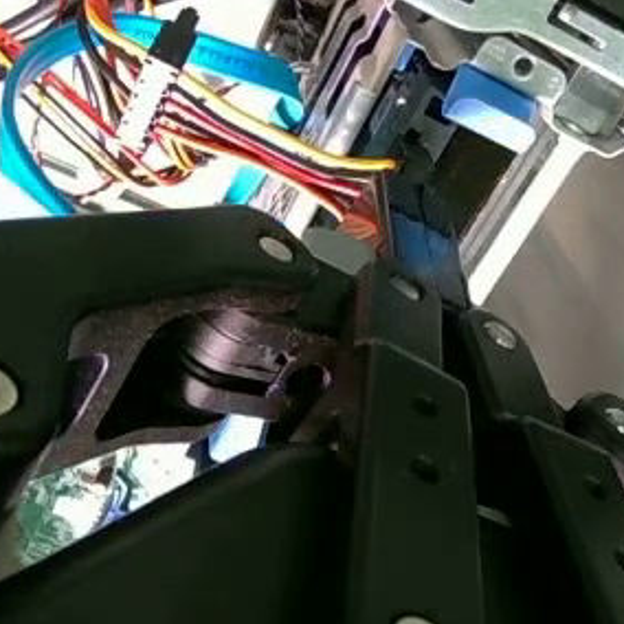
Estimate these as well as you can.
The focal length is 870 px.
Input: If you measured the blue bracket at x=477, y=95 with a tape, what would you get along its longest side in m? Answer in JSON.
Output: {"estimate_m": 0.017}
